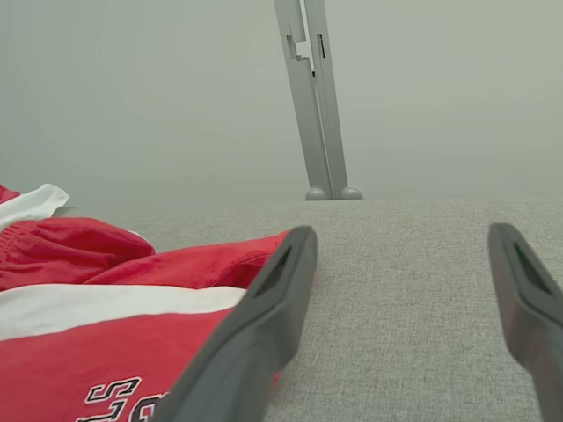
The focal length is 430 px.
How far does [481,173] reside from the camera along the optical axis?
681mm

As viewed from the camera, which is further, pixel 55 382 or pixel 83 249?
pixel 83 249

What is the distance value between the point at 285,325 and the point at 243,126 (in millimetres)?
737

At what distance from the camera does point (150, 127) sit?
86.8 cm

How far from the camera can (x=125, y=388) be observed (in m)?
0.246

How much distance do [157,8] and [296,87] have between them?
0.254 metres

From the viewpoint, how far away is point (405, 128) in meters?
0.695

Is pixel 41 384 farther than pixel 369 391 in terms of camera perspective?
Yes

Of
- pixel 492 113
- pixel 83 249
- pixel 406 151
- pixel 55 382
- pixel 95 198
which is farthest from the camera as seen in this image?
pixel 95 198

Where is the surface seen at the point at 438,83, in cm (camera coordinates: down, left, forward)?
(-20.1, -24.2, 64.1)

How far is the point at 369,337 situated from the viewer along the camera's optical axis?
10.52 inches

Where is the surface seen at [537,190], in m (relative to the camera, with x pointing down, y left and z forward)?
(-0.034, -0.425, 0.653)

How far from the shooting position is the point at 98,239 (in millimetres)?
346

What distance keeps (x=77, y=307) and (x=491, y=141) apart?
60.5cm

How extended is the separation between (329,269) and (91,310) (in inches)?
6.18

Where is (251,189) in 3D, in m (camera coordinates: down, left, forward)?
(-0.041, 0.053, 0.859)

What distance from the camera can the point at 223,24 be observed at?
28.57 inches

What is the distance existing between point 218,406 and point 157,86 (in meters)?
0.820

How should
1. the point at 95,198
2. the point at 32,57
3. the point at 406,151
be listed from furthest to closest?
1. the point at 95,198
2. the point at 32,57
3. the point at 406,151

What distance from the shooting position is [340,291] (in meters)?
0.313

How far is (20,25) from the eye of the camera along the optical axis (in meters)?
0.860

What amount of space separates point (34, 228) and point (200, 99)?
51.6 centimetres
